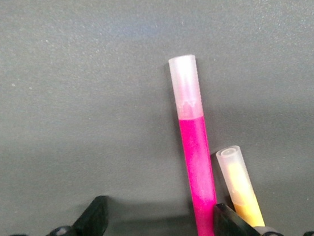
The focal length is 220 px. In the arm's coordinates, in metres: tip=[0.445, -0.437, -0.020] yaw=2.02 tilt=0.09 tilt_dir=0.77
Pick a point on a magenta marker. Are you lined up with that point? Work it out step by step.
Magenta marker: pixel (196, 161)
Going straight down, the gripper lands at: (162, 212)
Offset right in the image ≈ 0.022 m
Offset up in the image ≈ 0.048 m
Image right, in the arm's axes = (cos(yaw), sin(yaw)) = (cos(2.02), sin(2.02)) = (-0.434, 0.901)
Image up, in the arm's axes = (-sin(yaw), cos(yaw)) = (-0.901, -0.434)
Move = offset right × image right + offset up × image up = 0.022 × (-0.434, 0.901) + 0.048 × (-0.901, -0.434) = (-0.053, -0.001) m
Goal = tip + move = (0.445, -0.437) + (-0.053, -0.001) = (0.392, -0.438) m
Distance to move = √((-0.053)² + (-0.001)²) = 0.053 m
Lined up (within 0.02 m)? 0.053 ≥ 0.02, so no
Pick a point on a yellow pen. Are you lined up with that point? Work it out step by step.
Yellow pen: pixel (241, 187)
Going straight down, the gripper lands at: (162, 212)
Offset right in the image ≈ 0.051 m
Offset up in the image ≈ 0.029 m
Image right, in the arm's axes = (cos(yaw), sin(yaw)) = (cos(2.02), sin(2.02)) = (-0.434, 0.901)
Image up, in the arm's axes = (-sin(yaw), cos(yaw)) = (-0.901, -0.434)
Move = offset right × image right + offset up × image up = 0.051 × (-0.434, 0.901) + 0.029 × (-0.901, -0.434) = (-0.048, 0.033) m
Goal = tip + move = (0.445, -0.437) + (-0.048, 0.033) = (0.397, -0.404) m
Distance to move = √((-0.048)² + 0.033²) = 0.058 m
Lined up (within 0.02 m)? 0.058 ≥ 0.02, so no
